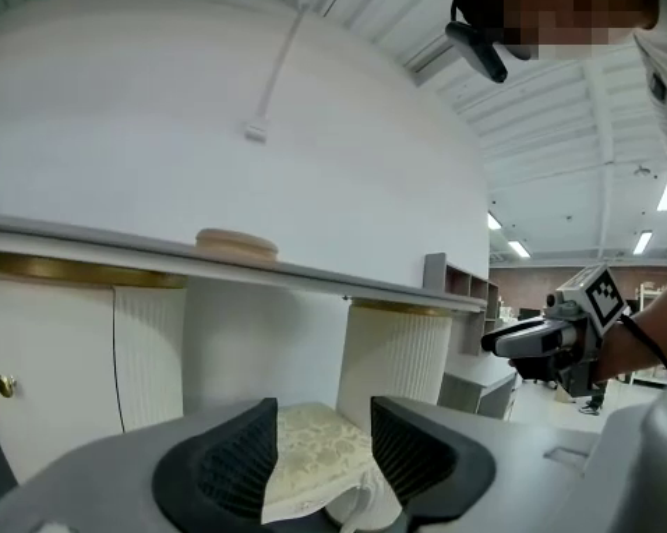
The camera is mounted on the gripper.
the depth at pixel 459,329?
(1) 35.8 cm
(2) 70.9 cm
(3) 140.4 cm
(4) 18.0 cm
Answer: (3)
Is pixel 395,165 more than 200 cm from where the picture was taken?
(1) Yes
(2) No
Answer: (2)
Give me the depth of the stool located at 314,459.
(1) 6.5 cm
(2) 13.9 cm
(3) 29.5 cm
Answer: (3)
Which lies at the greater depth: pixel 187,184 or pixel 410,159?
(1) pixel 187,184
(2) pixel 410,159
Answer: (2)
